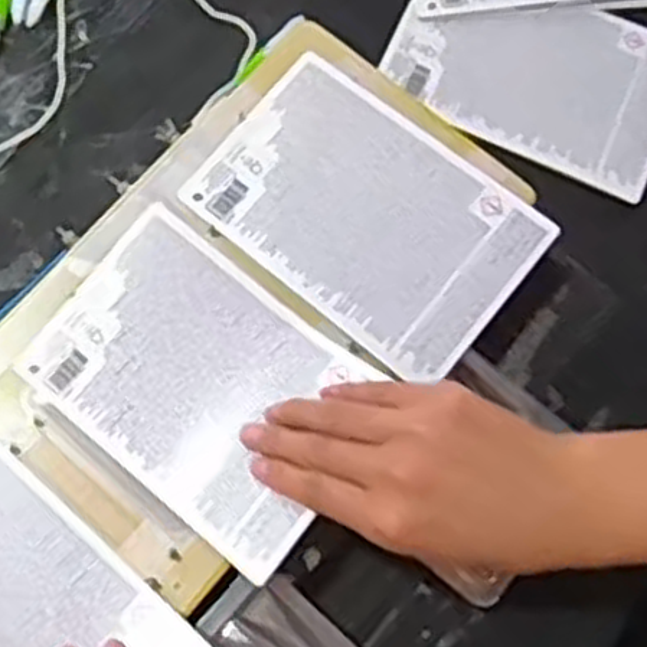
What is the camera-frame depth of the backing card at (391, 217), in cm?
54.2
